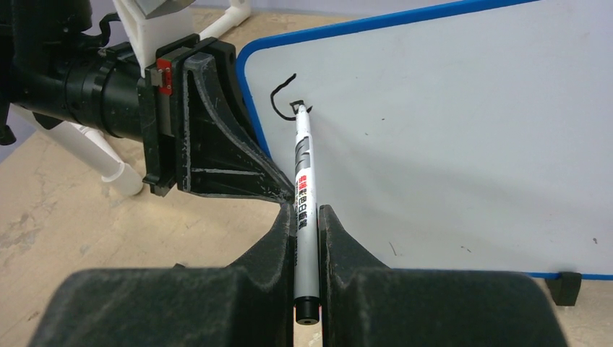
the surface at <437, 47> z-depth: 0.170 metres
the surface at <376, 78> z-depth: 0.185 metres
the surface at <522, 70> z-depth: 0.168 metres
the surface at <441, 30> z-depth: 0.165 metres
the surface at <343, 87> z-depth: 0.193 metres
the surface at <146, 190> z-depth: 0.441 metres
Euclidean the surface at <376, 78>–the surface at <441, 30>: 0.042 metres
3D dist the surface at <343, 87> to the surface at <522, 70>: 0.098 metres
